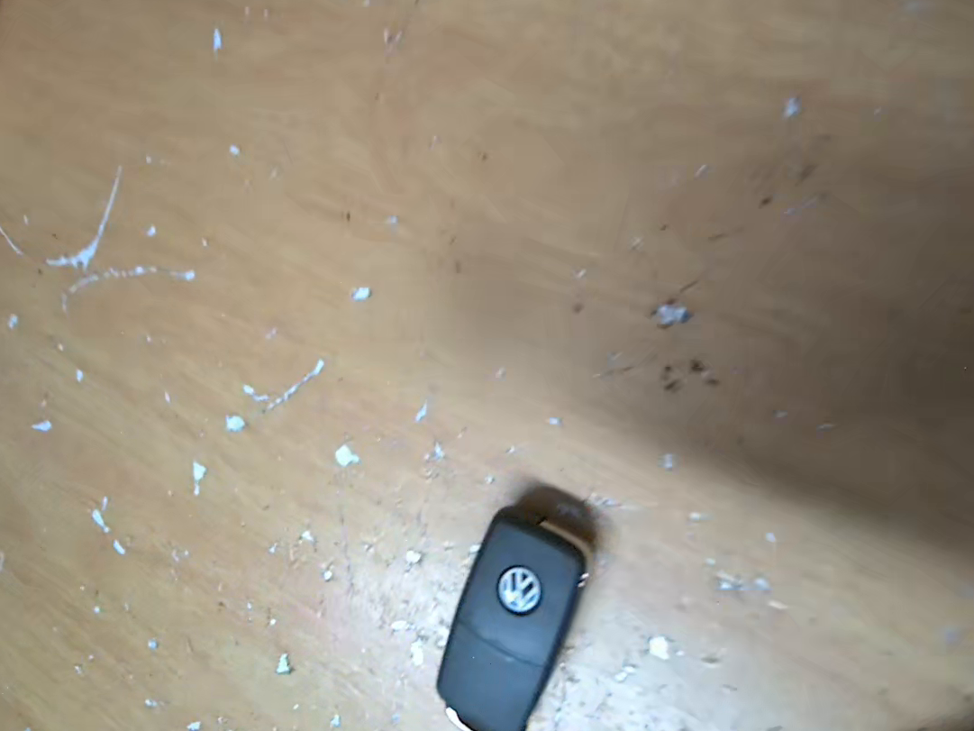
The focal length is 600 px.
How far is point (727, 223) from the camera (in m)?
0.167
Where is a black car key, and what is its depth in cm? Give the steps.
Location: (529, 568)
Endpoints: (458, 609), (560, 648)
Size in pixels = sqrt((560 - 458)**2 + (648 - 609)**2) = 109 px
True size ~ 3.2 cm
Depth = focal length * true size / size in pixels = 600 * 3.2 / 109 = 17.6 cm
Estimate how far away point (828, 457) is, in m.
0.162
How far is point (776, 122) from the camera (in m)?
0.162
